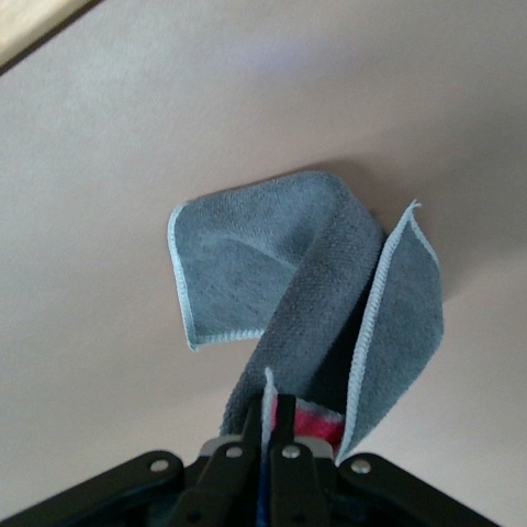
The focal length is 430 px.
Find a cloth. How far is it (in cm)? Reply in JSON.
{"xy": [282, 260], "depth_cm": 24.4}
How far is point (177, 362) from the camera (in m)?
0.29
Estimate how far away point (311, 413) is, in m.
0.16
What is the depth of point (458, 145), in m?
0.23
